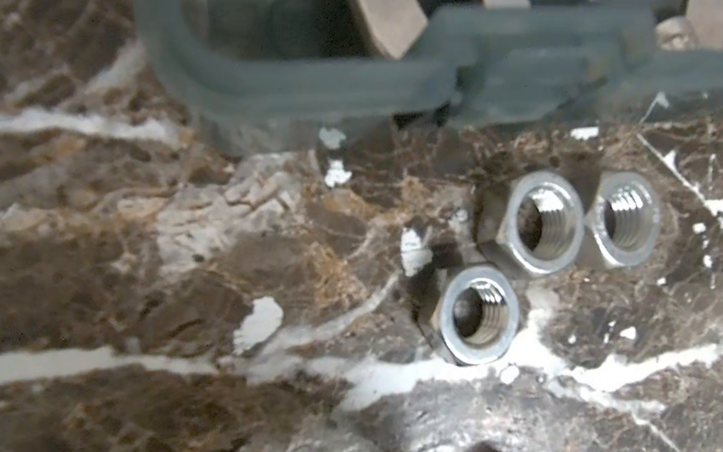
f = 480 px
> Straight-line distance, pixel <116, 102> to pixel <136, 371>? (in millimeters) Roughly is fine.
49
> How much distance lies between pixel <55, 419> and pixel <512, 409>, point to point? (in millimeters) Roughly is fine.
101
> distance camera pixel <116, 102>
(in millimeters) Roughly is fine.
100
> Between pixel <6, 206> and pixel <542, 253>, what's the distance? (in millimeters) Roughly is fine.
114
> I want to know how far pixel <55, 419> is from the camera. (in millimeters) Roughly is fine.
93
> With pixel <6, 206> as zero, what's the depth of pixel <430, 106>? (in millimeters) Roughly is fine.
-25
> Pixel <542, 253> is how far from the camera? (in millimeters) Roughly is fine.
119
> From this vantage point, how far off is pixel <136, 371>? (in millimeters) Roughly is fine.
97
